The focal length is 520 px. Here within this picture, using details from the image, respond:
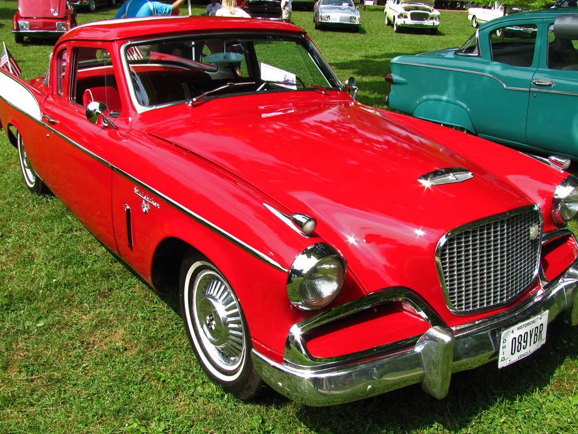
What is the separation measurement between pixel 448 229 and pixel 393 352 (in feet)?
1.84

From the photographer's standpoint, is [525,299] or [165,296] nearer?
[525,299]

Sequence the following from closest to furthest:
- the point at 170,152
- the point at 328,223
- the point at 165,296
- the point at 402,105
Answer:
the point at 328,223 < the point at 170,152 < the point at 165,296 < the point at 402,105

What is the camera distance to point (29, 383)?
270cm

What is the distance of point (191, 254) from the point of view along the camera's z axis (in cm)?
259

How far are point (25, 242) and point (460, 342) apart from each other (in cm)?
349

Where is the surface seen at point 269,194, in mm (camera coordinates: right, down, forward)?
(-87, -102, 2319)

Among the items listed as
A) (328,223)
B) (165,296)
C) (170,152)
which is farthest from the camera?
(165,296)

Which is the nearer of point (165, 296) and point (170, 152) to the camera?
point (170, 152)

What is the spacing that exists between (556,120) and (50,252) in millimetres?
4853

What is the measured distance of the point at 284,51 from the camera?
3707 mm

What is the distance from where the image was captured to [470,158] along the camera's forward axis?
323 cm

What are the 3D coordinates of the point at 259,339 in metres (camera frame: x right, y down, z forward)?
(-0.12, 0.50, 2.13)

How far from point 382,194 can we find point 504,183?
71 centimetres

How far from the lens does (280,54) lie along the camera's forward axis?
370cm

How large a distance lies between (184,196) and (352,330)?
3.27ft

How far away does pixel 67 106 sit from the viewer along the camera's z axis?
3.71 meters

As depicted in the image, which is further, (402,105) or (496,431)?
(402,105)

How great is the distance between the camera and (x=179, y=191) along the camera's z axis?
2481mm

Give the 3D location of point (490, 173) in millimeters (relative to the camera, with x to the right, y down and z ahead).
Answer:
(1073, -231, 2752)

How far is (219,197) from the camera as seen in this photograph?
2310mm

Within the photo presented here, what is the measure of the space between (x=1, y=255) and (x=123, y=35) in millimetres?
2026

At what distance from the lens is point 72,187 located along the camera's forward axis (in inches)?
143
